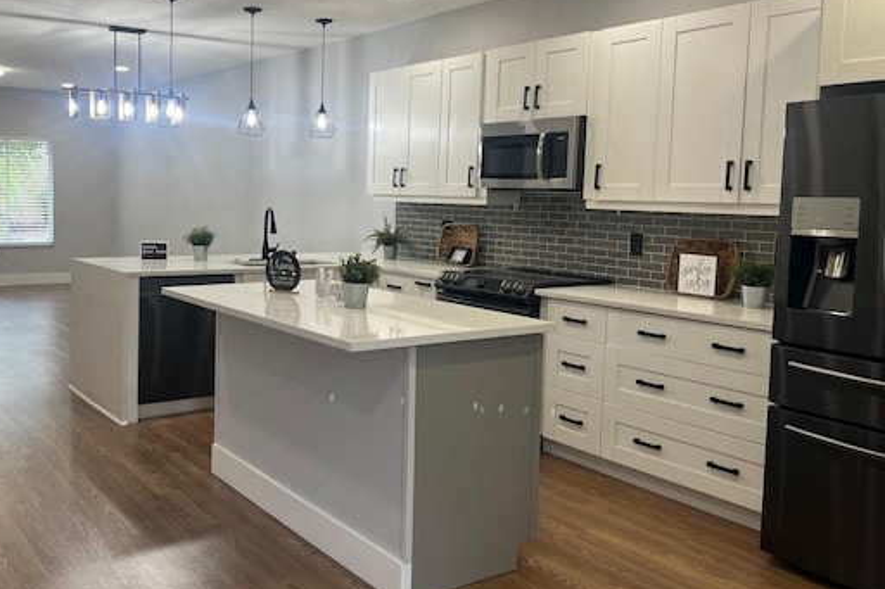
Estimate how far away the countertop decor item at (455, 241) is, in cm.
558.4
